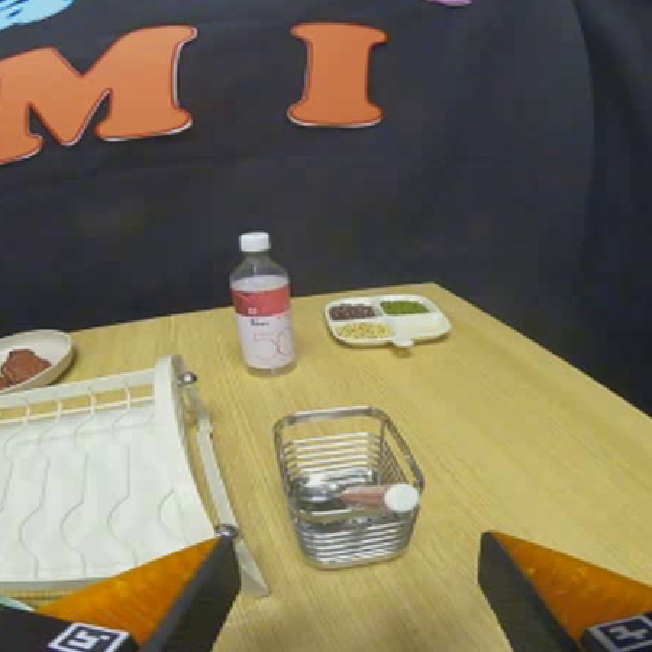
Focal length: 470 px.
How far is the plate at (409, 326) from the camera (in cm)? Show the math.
Real size ≈ 16.5 cm
Opposite edges: (325, 319), (448, 319)
Size in pixels = 448 - 325 = 123 px
Distance from the camera = focal length · real size / size in pixels = 470 · 16.5 / 123 = 63.0 cm
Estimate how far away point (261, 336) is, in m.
0.484
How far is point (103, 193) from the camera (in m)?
0.615
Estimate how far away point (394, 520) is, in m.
0.271
